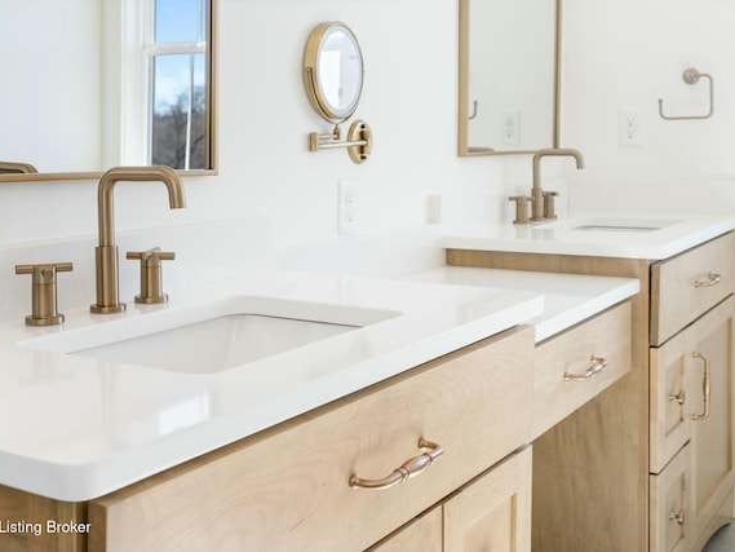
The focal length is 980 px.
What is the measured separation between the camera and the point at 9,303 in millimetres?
1213

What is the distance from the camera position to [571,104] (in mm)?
2990

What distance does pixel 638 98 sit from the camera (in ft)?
9.51

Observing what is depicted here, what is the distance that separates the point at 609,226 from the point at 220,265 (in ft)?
4.71

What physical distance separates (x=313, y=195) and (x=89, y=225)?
0.56 metres

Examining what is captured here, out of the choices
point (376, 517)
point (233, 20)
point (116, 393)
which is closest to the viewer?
point (116, 393)

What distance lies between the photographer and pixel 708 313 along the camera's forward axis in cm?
243

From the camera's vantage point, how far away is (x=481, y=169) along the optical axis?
96.8 inches

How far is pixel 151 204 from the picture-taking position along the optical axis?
146cm

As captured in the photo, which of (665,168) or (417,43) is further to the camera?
(665,168)

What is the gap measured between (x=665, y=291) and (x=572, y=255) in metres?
0.20

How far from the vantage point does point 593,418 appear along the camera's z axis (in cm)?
212

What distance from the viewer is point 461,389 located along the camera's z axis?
3.82ft

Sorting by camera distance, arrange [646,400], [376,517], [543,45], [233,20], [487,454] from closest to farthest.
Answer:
[376,517]
[487,454]
[233,20]
[646,400]
[543,45]

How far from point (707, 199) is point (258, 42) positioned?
1.62m

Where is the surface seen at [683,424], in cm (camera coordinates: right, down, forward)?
(72, 34, 223)

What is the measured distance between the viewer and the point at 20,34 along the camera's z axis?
3.94ft

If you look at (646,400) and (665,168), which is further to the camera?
(665,168)

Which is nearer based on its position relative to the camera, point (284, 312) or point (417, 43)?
point (284, 312)

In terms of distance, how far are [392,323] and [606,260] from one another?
98cm

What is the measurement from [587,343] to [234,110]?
2.41ft

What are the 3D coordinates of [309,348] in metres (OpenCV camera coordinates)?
(-0.06, 0.08, 1.04)

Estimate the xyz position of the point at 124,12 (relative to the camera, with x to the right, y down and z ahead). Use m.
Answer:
(-0.33, -0.36, 1.35)
